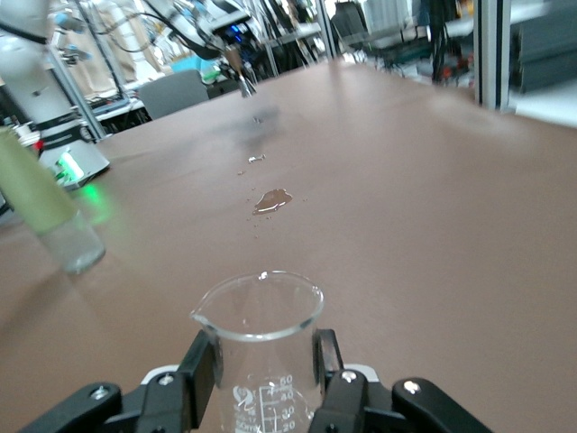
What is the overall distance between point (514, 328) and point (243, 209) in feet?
1.370

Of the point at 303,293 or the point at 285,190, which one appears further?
the point at 285,190

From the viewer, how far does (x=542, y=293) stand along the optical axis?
0.292 m

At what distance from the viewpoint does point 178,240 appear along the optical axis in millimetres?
564

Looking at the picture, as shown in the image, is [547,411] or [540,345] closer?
[547,411]

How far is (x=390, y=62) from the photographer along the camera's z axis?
1181 millimetres

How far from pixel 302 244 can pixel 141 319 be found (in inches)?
8.57

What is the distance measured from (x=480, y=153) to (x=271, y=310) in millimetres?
472

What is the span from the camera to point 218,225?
22.40 inches

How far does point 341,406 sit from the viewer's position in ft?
0.316

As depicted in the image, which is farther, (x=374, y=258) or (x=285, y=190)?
(x=285, y=190)

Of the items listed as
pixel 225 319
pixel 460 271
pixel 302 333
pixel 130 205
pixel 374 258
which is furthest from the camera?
pixel 130 205

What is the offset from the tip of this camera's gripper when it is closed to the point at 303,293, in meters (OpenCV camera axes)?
(0.017, -0.024, 0.000)

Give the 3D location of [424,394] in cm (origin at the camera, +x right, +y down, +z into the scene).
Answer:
(4.0, 5.3, 10.3)

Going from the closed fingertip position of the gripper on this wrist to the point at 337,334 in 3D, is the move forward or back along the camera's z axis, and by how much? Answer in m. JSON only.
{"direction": "forward", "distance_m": 0.155}

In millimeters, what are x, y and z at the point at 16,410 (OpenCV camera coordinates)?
(-277, 195, 351)

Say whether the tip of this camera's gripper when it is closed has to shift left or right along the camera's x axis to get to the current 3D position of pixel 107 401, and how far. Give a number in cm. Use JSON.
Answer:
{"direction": "left", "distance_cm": 4.3}

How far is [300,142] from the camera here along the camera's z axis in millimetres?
790

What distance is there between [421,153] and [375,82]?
572 millimetres

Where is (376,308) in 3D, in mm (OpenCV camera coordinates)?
(81, 86, 331)

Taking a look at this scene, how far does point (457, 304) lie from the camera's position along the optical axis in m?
0.308

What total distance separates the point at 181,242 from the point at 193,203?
13.6 centimetres

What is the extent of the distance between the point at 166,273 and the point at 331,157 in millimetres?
365

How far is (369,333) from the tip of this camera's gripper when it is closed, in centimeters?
17.2

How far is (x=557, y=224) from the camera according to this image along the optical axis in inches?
13.88

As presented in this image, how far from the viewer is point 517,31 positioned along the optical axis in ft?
2.088

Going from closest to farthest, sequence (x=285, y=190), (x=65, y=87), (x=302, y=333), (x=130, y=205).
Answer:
(x=302, y=333) → (x=285, y=190) → (x=130, y=205) → (x=65, y=87)
